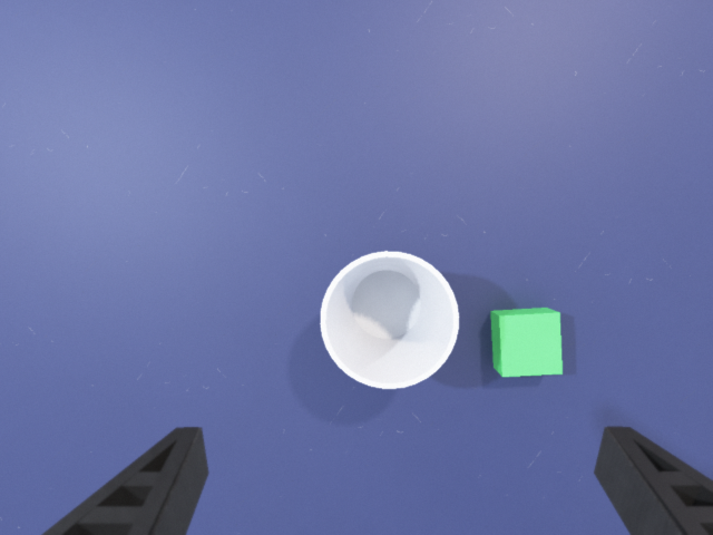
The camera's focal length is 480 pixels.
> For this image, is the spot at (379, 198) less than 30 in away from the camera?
Yes
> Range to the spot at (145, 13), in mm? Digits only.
362
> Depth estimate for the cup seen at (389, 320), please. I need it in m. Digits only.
0.363
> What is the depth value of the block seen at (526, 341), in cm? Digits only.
33.8
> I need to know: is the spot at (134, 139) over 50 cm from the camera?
No
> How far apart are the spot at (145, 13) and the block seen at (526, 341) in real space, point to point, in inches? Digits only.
14.7
